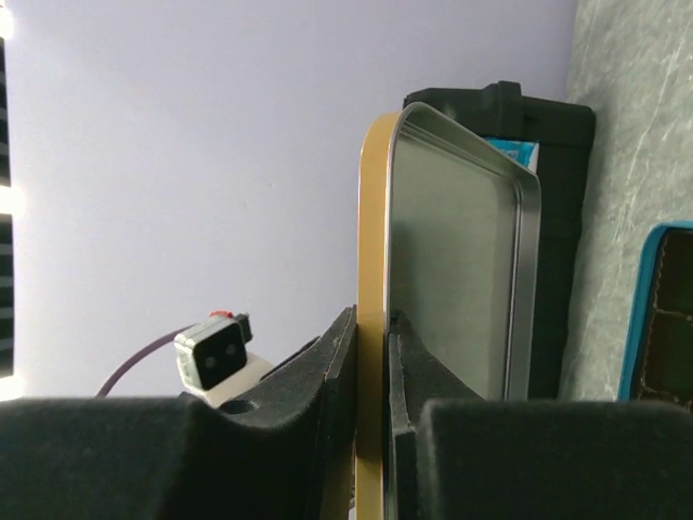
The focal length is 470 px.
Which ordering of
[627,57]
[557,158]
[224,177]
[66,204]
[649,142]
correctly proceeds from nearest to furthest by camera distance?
[649,142] → [627,57] → [557,158] → [224,177] → [66,204]

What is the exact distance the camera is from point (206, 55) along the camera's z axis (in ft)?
2.45

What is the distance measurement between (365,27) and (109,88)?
0.41 meters

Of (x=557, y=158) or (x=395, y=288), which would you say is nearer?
(x=395, y=288)

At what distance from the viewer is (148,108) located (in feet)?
2.53

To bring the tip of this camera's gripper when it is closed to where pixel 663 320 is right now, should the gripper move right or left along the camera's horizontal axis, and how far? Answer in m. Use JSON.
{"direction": "right", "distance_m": 0.162}

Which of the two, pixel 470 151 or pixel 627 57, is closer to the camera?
pixel 470 151

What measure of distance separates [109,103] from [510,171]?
0.75 m

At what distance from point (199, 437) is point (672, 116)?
0.41 meters

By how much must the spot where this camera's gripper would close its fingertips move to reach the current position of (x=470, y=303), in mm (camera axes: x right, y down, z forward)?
(46, 2, 55)

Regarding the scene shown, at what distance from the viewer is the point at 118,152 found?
785mm

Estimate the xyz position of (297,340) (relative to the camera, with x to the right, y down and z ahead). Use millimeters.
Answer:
(-77, 129, 764)

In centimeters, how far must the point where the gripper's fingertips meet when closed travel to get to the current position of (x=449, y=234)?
5.7

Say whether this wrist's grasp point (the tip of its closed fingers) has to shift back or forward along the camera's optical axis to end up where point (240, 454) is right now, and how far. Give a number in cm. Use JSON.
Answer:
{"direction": "back", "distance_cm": 11.5}

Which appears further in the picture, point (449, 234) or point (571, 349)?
point (571, 349)

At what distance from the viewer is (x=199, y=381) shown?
343mm

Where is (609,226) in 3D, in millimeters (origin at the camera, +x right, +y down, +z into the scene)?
(250, -31, 422)

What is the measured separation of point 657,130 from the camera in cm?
35.1

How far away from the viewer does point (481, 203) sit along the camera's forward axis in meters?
0.21

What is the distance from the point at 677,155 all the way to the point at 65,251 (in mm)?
864

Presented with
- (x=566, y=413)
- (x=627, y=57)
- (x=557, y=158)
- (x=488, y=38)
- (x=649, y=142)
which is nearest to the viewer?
(x=566, y=413)

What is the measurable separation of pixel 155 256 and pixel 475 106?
1.845 feet

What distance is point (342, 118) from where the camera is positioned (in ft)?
2.37

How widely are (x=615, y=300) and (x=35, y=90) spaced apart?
2.930ft

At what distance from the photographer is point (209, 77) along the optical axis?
29.51 inches

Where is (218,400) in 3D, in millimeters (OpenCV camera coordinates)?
(-91, 100, 346)

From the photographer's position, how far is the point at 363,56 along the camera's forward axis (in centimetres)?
71.0
